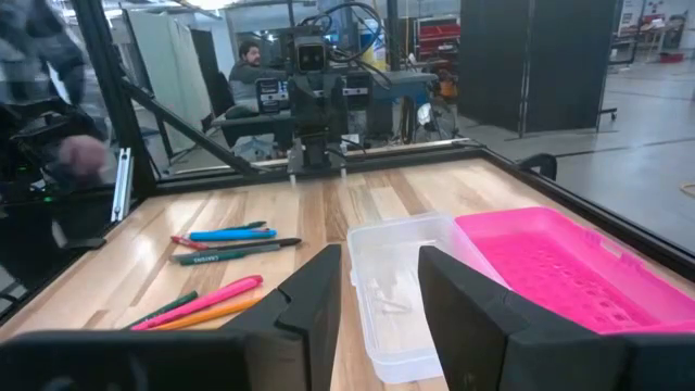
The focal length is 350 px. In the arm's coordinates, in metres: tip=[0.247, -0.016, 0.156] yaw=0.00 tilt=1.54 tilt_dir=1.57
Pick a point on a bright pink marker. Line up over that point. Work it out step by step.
Bright pink marker: at (242, 286)
Spot straight below the gripper: below the image
Offset right in the image ≈ -0.140 m
Offset up in the image ≈ 0.237 m
Image right, in the arm's axes = (cos(yaw), sin(yaw)) = (cos(0.00), sin(0.00)) = (1.000, 0.000)
Image up, in the arm's axes = (-sin(yaw), cos(yaw)) = (0.000, 1.000)
Move = offset right × image right + offset up × image up = -0.140 × (1.000, 0.000) + 0.237 × (0.000, 1.000) = (-0.140, 0.237) m
New position = tip + move = (0.247, -0.016) + (-0.140, 0.237) = (0.107, 0.221) m
Distance to move = √((-0.140)² + 0.237²) = 0.275 m
Lined up before moving (within 0.02 m)? 0.275 ≥ 0.02, so no
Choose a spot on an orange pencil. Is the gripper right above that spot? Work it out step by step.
Orange pencil: at (215, 313)
Spot straight below the gripper: below the image
Offset right in the image ≈ -0.159 m
Offset up in the image ≈ 0.197 m
Image right, in the arm's axes = (cos(yaw), sin(yaw)) = (cos(0.00), sin(0.00)) = (1.000, 0.000)
Image up, in the arm's axes = (-sin(yaw), cos(yaw)) = (0.000, 1.000)
Move = offset right × image right + offset up × image up = -0.159 × (1.000, 0.000) + 0.197 × (0.000, 1.000) = (-0.159, 0.197) m
New position = tip + move = (0.247, -0.016) + (-0.159, 0.197) = (0.088, 0.181) m
Distance to move = √((-0.159)² + 0.197²) = 0.253 m
Lined up (within 0.02 m)? 0.253 ≥ 0.02, so no
